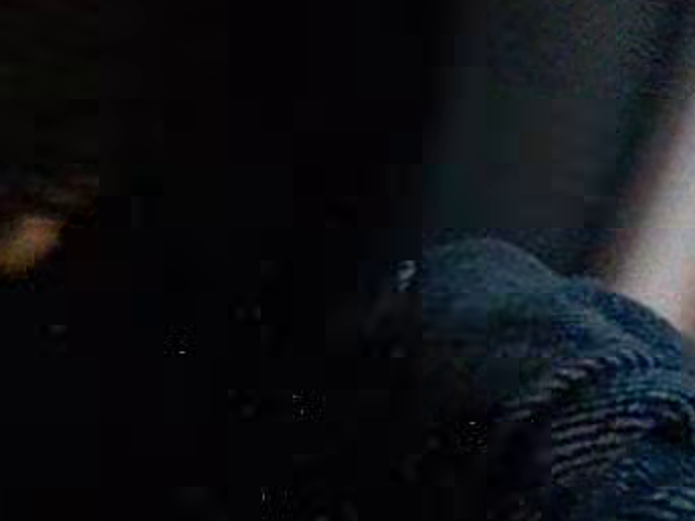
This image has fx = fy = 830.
what is distance of point x=601, y=412 to the camera
A. 3 centimeters
B. 6 centimeters
Answer: B. 6 centimeters
Find the distance between point x=550, y=483 and the camera.
A. 3 centimeters
B. 6 centimeters
C. 8 centimeters
D. 4 centimeters
Answer: B. 6 centimeters
What is the depth value of point x=647, y=489?
A. 19 centimeters
B. 6 centimeters
C. 11 centimeters
D. 3 centimeters
Answer: B. 6 centimeters
Estimate, in the real 3D scene, the distance from point x=560, y=429 to point x=691, y=443.
Answer: 1 centimeter
In this image, is point x=560, y=429 over 3 centimeters away from the camera?
A. Yes
B. No
Answer: A. Yes
In this picture, how far from the camera is point x=691, y=443?
A. 8 centimeters
B. 6 centimeters
Answer: B. 6 centimeters
